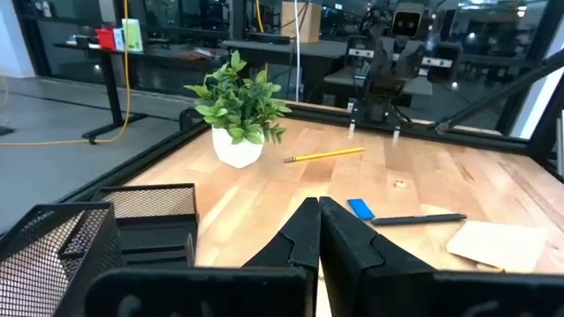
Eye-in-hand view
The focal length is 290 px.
claw tip to the potted plant distance:
36.2 cm
gap fingertips the yellow pencil:
43.5 cm
